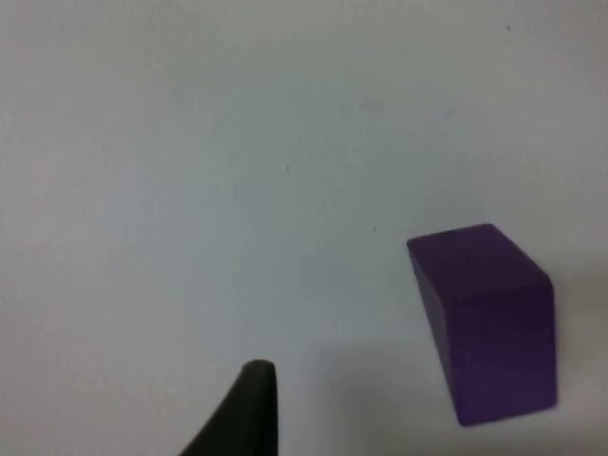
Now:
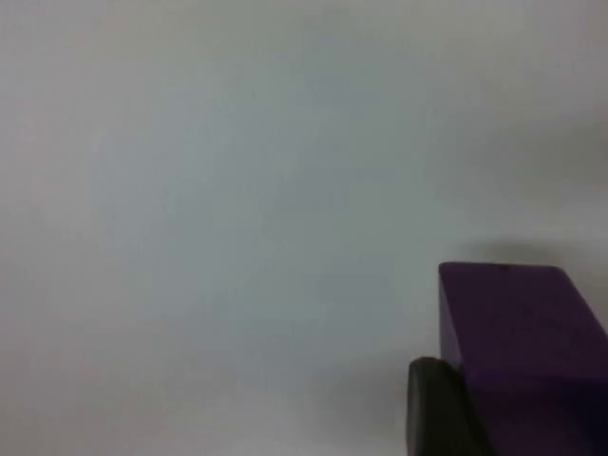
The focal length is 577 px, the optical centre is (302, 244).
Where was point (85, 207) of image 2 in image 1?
[93, 277]
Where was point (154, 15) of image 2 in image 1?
[202, 104]
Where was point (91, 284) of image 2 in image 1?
[81, 360]
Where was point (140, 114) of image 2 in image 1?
[170, 194]
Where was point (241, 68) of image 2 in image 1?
[280, 169]
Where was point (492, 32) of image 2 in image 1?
[526, 181]
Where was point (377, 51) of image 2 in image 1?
[414, 178]
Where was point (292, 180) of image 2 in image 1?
[314, 286]
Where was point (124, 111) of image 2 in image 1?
[155, 188]
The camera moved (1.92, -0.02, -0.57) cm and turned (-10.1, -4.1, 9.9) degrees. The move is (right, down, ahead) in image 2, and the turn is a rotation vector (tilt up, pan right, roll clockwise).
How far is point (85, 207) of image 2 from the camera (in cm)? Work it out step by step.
Same point in image 1: (93, 277)
Lens distortion: small
Without the rotation = (93, 277) rotated by (10.1, 4.1, -9.9) degrees = (138, 207)
Disparity in x = 138 - 85 = 53 px
Pixels from centre = 138 - 302 = -164 px
Depth = (focal length * move right - pixels from centre * move ahead) / disparity = (577 * 1.92 - (-164) * (-0.57)) / 53 = (1107.84 - 93.48) / 53 = 1014.36 / 53 = 19.1 cm
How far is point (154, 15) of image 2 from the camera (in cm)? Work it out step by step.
Same point in image 1: (202, 104)
Lens distortion: small
Without the rotation = (202, 104) rotated by (10.1, 4.1, -9.9) degrees = (207, 10)
Disparity in x = 207 - 154 = 53 px
Pixels from centre = 207 - 302 = -95 px
Depth = (focal length * move right - pixels from centre * move ahead) / disparity = (577 * 1.92 - (-95) * (-0.57)) / 53 = (1107.84 - 54.15) / 53 = 1053.69 / 53 = 19.9 cm
